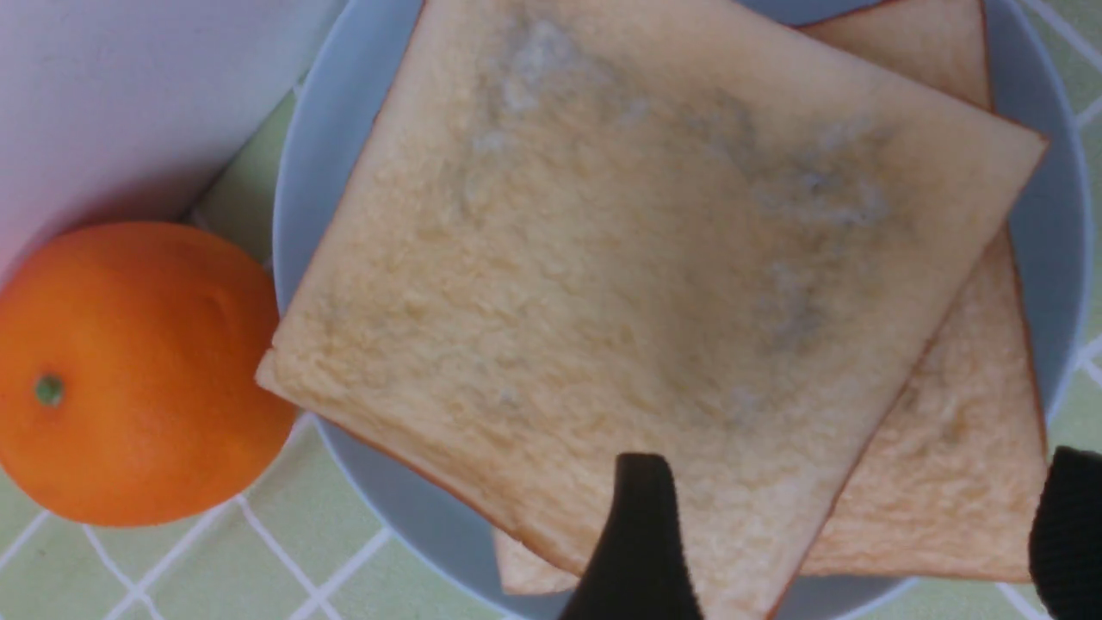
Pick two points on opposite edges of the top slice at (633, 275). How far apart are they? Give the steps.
Actual size ≈ 10.6 cm
Edge pixels: (364, 152), (894, 395)
Size in the image = √((894 − 364)² + (395 − 152)²) = 583 px
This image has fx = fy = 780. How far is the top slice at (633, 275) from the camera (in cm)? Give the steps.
Distance = focal length × actual size ÷ size in the image = 780 × 10.6 ÷ 583 = 14.2 cm
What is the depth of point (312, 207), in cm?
20.6
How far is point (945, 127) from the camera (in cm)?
13.2
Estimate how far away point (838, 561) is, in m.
0.15
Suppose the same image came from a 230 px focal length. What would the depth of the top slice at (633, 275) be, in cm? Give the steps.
Distance = focal length × actual size ÷ size in the image = 230 × 10.6 ÷ 583 = 4.2 cm
